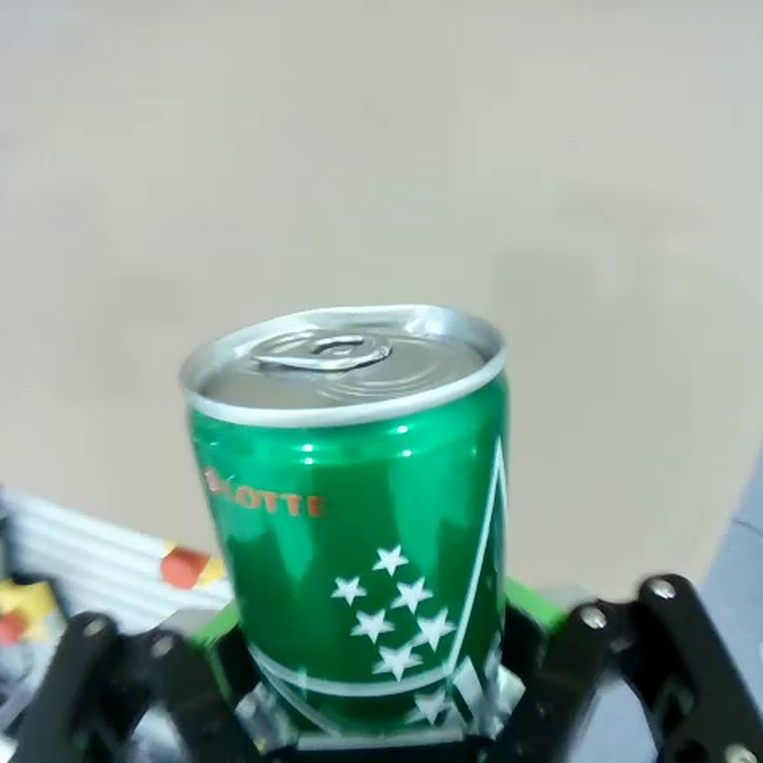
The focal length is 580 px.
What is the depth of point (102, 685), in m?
0.09
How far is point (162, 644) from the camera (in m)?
0.10
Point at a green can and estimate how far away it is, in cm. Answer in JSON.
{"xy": [350, 425], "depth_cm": 8.0}
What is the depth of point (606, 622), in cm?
9.7
